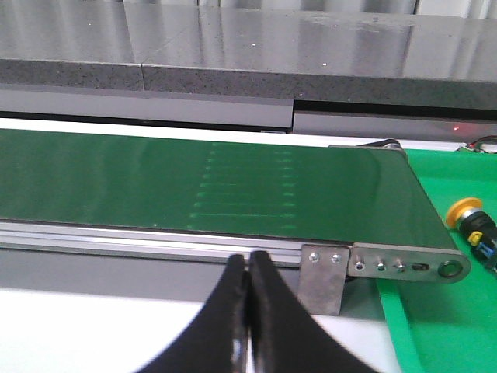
Measured across, the metal bracket seen at (325, 276) comes to 34 mm.
Seen from the camera, of the metal bracket seen at (325, 276) and the button seen at (467, 212) the further one is the button.
The estimated depth of the green tray seen at (436, 325) from the camera is 290 mm.
